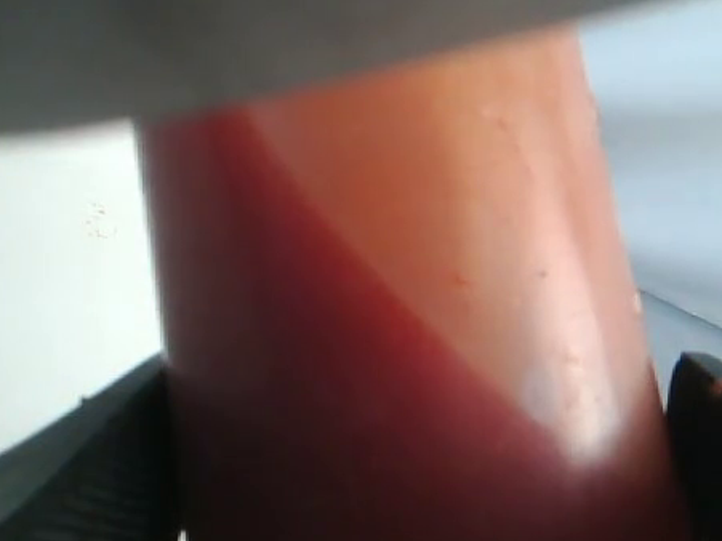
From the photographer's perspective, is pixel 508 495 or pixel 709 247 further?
pixel 709 247

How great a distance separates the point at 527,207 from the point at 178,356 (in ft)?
0.16

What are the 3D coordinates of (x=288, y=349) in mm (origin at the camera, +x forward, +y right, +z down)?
(93, -8, 9)

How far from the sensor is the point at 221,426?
98mm

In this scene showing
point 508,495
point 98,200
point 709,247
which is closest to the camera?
point 508,495

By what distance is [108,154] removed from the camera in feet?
1.31

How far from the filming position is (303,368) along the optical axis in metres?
0.09

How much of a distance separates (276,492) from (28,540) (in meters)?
0.03

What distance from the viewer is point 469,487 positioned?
0.293ft

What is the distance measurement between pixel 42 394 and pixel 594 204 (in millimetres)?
230

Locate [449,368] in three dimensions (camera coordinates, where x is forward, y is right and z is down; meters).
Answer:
(0.090, 0.010, 0.011)

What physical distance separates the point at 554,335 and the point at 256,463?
0.125 ft

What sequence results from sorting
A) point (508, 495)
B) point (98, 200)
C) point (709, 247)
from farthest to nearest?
point (709, 247), point (98, 200), point (508, 495)

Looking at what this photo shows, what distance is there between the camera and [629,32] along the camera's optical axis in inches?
37.86

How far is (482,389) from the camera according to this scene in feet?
0.30

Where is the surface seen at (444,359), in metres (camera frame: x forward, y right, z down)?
(0.091, 0.010, 0.010)

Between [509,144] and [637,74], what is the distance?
95.7cm

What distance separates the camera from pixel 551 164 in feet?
0.33

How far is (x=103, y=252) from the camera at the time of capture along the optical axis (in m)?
0.35

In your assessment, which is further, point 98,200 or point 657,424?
point 98,200

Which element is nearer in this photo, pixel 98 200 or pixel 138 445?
pixel 138 445

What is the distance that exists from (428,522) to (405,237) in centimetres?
3.2

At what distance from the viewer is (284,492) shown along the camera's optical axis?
0.306 ft
